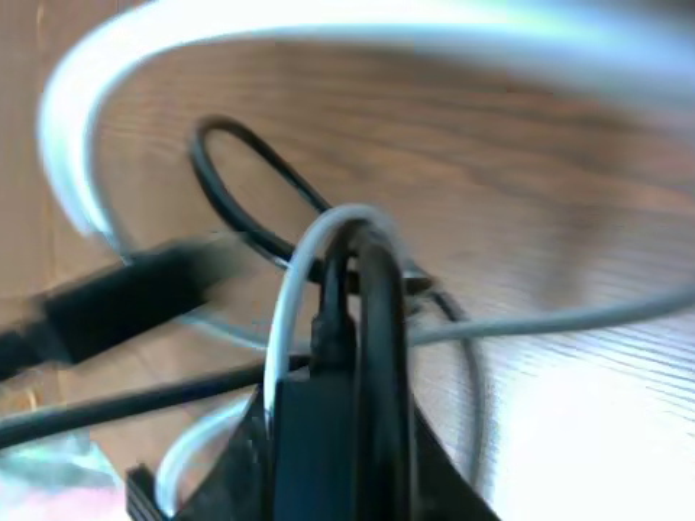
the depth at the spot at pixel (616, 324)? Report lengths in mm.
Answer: It's 200 millimetres away.
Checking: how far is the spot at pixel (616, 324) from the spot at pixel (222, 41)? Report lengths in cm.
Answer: Around 33.5 centimetres, point to point.
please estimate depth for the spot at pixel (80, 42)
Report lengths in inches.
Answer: Close to 22.8 inches.
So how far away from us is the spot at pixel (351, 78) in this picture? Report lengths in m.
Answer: Roughly 0.281 metres.
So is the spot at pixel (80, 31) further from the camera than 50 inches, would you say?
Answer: no
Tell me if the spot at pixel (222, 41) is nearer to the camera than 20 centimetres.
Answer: no
